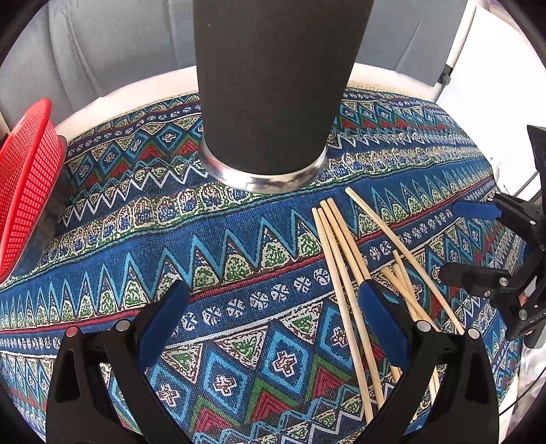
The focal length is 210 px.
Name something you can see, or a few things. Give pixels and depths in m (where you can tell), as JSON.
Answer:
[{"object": "red mesh basket", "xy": [24, 191]}, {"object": "patterned tablecloth", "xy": [238, 266], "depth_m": 0.128}]

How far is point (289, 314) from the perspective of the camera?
11.7 cm

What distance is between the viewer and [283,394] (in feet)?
0.302

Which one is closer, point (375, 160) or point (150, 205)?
point (150, 205)

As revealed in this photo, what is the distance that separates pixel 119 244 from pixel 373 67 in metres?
0.597

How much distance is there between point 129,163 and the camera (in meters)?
0.158

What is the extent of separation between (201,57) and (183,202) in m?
0.101

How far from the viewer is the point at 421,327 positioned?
2.43 inches

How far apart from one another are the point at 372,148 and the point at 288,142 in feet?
0.403

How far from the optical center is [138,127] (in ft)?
0.598

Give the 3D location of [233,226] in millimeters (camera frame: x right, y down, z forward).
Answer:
(-26, 2, 141)

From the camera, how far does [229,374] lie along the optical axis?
0.094 m

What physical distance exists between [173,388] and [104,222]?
0.434 ft

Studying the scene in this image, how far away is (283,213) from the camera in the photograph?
0.490 feet

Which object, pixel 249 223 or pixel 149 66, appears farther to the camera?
pixel 149 66

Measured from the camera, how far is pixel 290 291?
12.3cm

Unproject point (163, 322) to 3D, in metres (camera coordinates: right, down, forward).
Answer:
(-0.047, 0.043, 0.075)

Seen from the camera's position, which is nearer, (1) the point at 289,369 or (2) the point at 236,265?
(1) the point at 289,369
